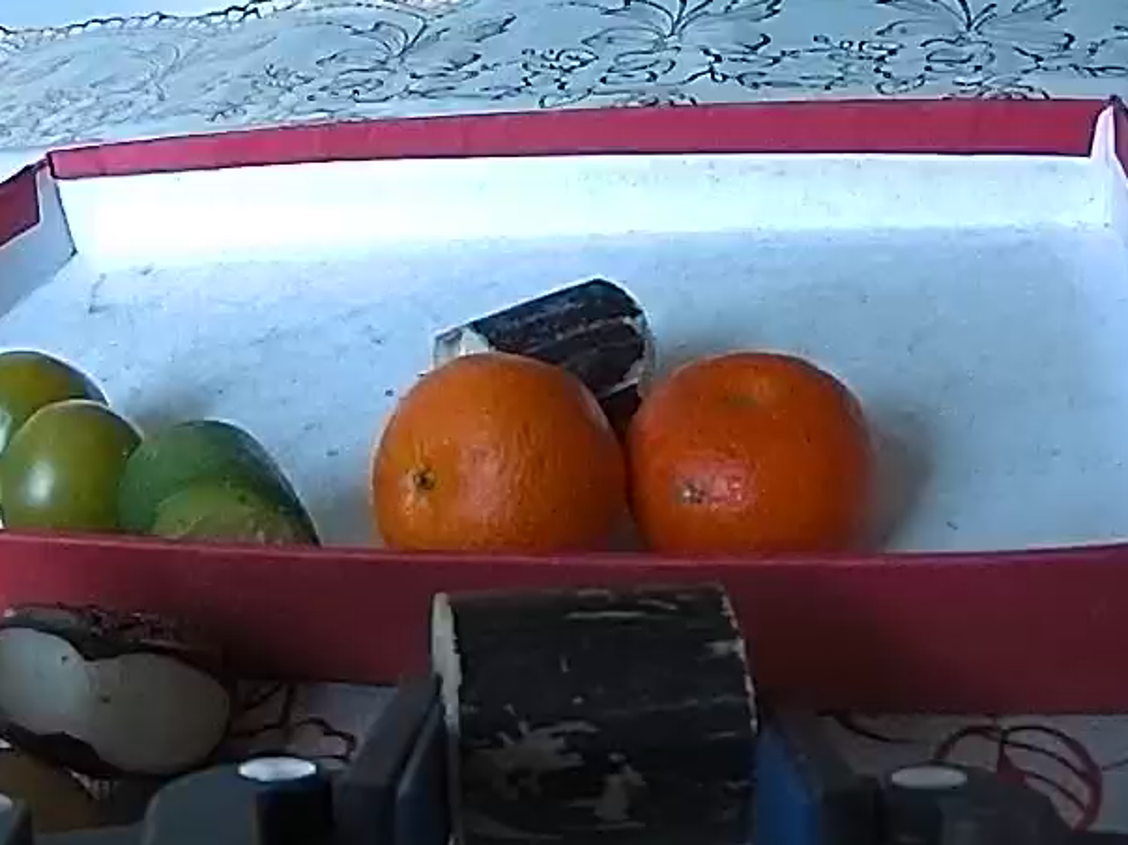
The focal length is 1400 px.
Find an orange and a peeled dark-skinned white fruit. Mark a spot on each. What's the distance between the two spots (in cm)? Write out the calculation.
Orange: at (747, 449), depth ~ 22.1 cm
Peeled dark-skinned white fruit: at (101, 694), depth ~ 18.7 cm
Offset in the image plane ~ 10.0 cm
Depth offset = 22.1 - 18.7 = 3.4 cm
Distance = sqrt(offset in the image plane**2 + depth offset**2) = sqrt(10.0**2 + 3.4**2) = 10.6 cm
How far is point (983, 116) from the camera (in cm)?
34.1
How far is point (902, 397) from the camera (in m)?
0.28
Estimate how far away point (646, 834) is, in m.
0.13
